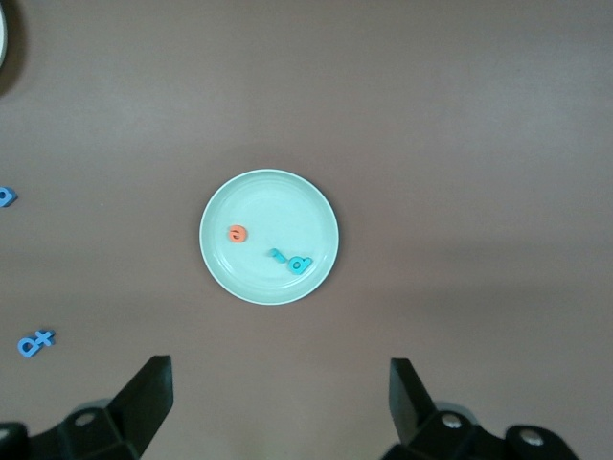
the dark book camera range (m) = no dark book visible
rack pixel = rack not visible
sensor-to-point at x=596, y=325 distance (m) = 0.572
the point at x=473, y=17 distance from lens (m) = 0.494
